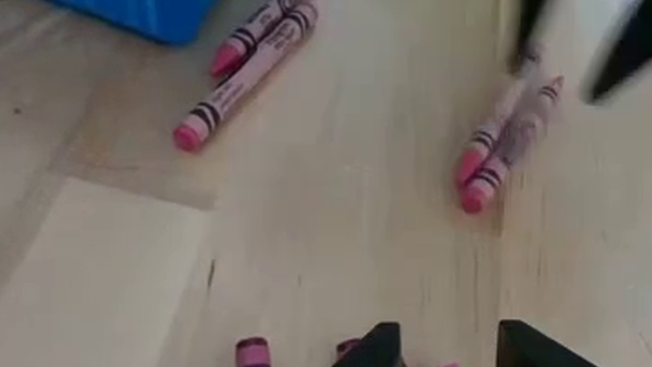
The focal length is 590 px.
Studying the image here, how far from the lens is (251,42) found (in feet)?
0.707

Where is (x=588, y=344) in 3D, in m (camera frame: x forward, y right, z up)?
(0.176, 0.084, -0.051)

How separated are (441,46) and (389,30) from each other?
22mm

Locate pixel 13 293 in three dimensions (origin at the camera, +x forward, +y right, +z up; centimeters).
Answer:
(15.4, -7.6, -2.7)

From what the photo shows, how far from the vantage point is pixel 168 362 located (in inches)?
5.89

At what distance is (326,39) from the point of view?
0.775 ft

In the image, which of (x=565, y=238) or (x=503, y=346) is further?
(x=565, y=238)

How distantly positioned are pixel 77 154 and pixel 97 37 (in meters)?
0.050

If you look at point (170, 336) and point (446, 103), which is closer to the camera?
point (170, 336)

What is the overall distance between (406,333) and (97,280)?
84mm

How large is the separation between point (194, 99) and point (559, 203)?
0.133 metres

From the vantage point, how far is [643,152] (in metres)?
0.239

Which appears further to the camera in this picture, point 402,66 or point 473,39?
point 473,39

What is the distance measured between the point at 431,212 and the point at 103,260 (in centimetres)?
10.0

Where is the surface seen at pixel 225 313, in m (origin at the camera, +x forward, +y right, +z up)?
(0.160, -0.026, -0.035)

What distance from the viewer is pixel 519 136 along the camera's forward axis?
0.225m

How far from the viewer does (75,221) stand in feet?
0.554

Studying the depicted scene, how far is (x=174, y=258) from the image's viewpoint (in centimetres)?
16.7

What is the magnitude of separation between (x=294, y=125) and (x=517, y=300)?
0.309 ft

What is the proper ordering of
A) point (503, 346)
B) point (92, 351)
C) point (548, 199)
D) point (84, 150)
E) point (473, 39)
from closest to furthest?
point (503, 346) < point (92, 351) < point (84, 150) < point (548, 199) < point (473, 39)

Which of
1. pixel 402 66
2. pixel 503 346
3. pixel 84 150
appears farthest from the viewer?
pixel 402 66

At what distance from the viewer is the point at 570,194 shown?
0.704 ft

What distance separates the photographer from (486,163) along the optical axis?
20.8 cm
